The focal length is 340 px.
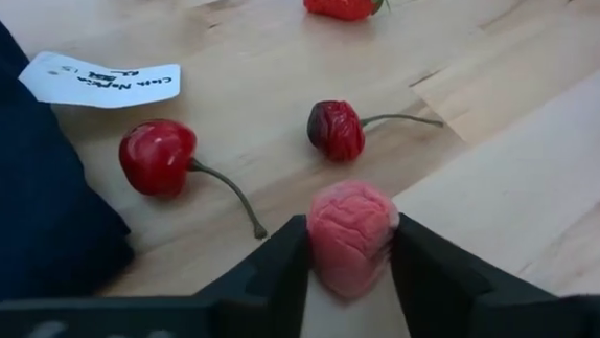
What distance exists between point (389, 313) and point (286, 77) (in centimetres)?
10.1

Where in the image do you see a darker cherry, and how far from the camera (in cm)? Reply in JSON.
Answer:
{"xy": [337, 129], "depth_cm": 11.6}

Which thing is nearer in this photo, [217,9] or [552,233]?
[552,233]

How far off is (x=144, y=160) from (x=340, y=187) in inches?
2.33

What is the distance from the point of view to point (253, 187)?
120 mm

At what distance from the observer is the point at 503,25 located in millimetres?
178

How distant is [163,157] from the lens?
0.104 m

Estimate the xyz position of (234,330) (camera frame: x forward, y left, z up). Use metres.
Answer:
(0.041, 0.008, -0.019)

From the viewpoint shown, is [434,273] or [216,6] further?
[216,6]

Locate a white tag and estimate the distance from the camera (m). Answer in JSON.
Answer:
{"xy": [101, 82], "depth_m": 0.128}

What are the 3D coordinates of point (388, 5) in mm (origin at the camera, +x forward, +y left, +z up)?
(180, -48, 88)

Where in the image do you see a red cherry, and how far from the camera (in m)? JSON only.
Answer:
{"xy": [158, 154], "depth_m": 0.104}

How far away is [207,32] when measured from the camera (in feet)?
0.524

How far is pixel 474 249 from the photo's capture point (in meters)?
0.112

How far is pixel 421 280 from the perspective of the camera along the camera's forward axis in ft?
0.256

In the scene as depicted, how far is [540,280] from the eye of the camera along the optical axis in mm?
108

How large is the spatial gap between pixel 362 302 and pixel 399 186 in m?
0.044

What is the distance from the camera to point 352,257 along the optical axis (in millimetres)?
92
